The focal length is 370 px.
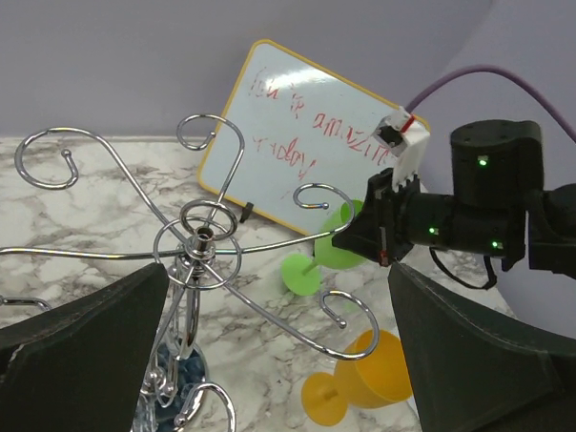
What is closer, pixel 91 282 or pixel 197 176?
pixel 91 282

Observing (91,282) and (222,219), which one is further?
(222,219)

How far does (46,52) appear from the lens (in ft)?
1.80

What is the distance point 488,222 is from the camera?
334mm

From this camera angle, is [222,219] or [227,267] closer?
[227,267]

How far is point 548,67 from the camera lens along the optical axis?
2.471ft

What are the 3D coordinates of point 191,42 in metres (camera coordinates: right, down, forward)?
(-0.160, -0.286, 0.622)

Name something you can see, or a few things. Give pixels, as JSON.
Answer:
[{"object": "wine glass rack", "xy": [198, 240]}, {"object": "green wine glass", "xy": [308, 274]}, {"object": "orange glass", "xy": [368, 372]}]

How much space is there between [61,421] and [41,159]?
25.85 inches

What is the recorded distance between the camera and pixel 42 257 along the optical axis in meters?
0.52

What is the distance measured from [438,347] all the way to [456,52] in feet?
3.25

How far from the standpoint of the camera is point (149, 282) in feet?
0.43

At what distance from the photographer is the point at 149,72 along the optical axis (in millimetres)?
636

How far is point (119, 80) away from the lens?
0.63 m

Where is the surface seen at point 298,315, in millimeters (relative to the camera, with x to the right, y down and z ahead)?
(18, 164, 614)

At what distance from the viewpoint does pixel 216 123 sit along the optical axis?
0.78 meters

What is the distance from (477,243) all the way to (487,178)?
67mm

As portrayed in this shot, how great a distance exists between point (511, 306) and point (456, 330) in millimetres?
929
